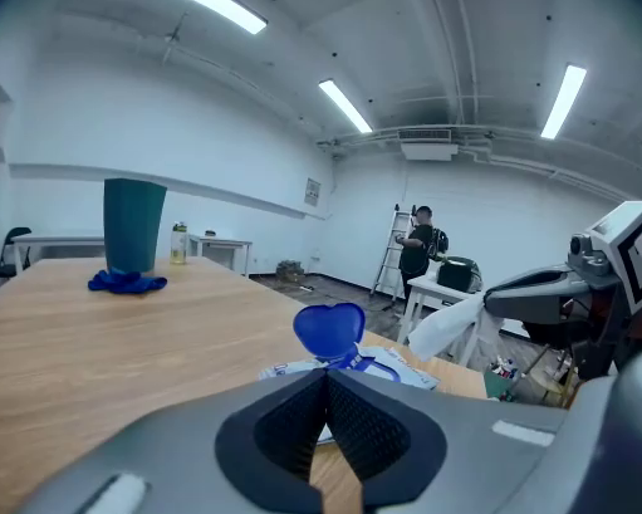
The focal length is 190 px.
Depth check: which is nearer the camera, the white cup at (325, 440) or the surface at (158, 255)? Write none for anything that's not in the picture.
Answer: none
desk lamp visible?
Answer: no
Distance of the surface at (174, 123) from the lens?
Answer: approximately 1.86 meters
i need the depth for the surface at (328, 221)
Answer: approximately 4.63 meters
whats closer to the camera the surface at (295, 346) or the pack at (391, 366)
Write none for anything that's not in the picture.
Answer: the pack at (391, 366)
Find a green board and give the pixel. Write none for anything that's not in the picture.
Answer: none
